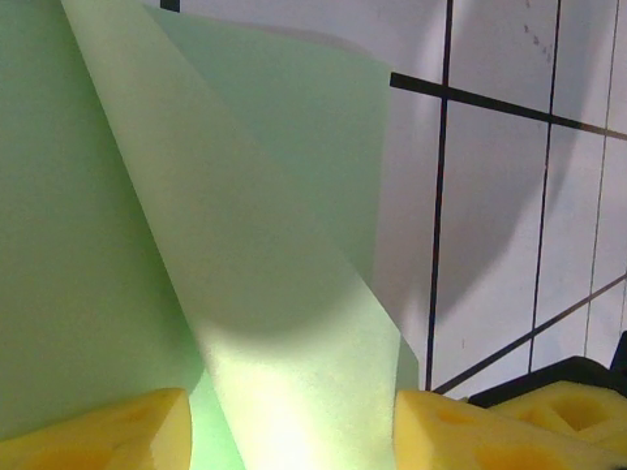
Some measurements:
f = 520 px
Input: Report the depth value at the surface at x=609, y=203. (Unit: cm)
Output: 33.7cm
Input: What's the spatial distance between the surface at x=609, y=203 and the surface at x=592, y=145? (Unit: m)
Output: 0.062m
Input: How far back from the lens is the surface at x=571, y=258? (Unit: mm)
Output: 285mm
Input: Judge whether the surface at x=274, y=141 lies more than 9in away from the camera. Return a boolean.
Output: false
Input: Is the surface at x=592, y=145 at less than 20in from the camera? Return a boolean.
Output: true
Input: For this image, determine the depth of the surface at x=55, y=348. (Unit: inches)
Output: 3.1in
